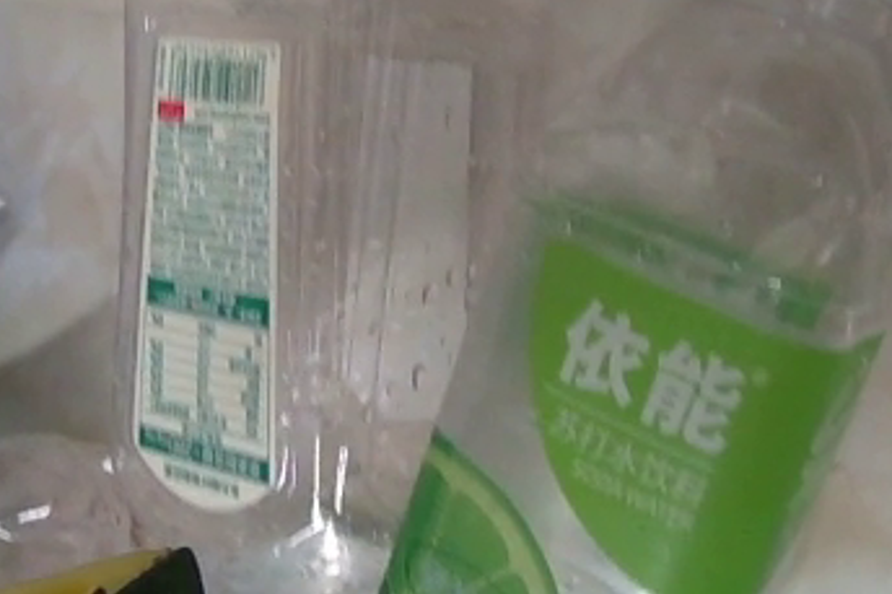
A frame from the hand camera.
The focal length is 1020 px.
If the robot picked up the bottle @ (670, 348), which horizontal direction would it need to carry it to reach the white label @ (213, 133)?
left
With the barcode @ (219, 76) as the goal, is the required motion of the bottle to the left or to the right in the image?
left
Picture-wise, does getting the barcode to the bottle require moving it down or up?
down
Direction in the image for moving the bottle to the white label? Answer up or down.
up
